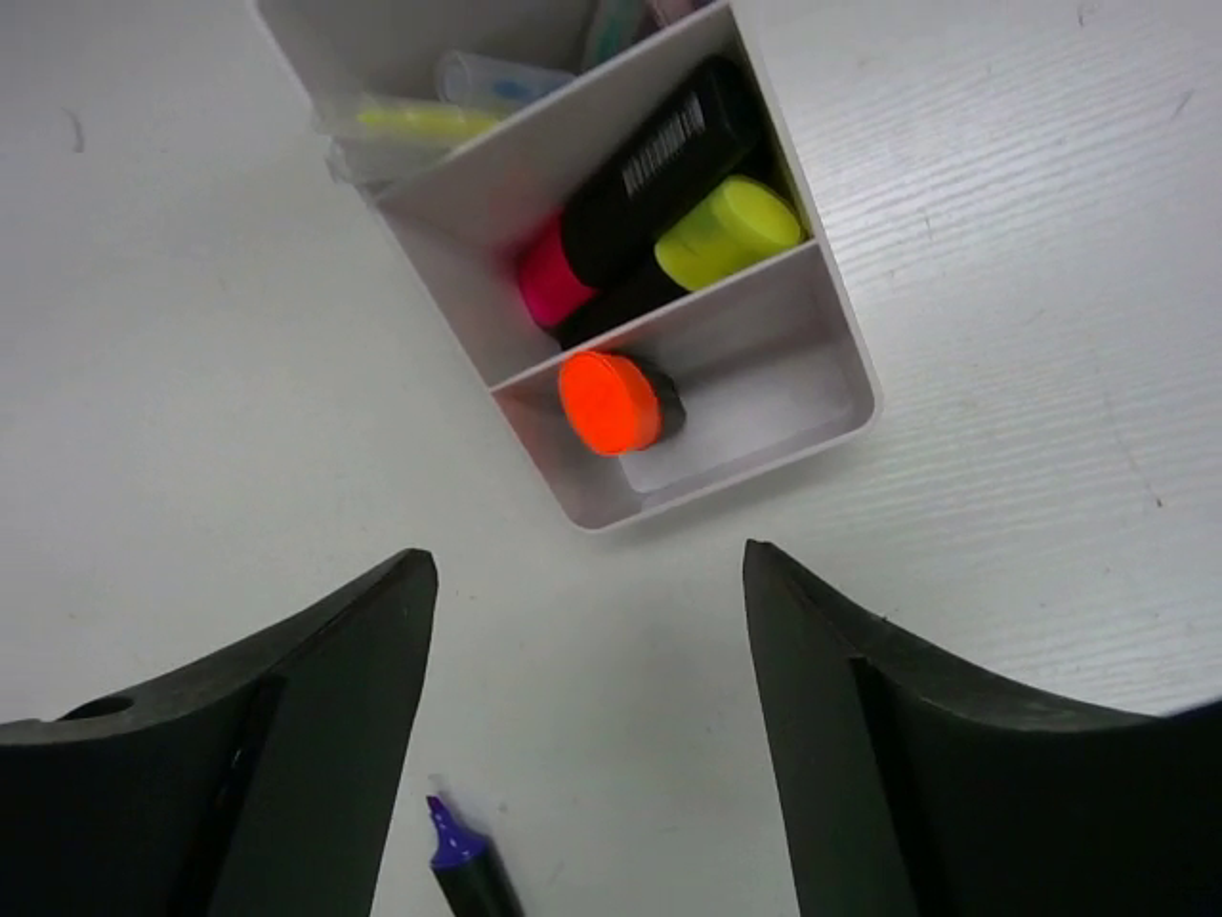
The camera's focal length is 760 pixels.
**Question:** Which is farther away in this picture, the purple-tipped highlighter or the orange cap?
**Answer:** purple-tipped highlighter

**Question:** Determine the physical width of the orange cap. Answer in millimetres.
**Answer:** 24

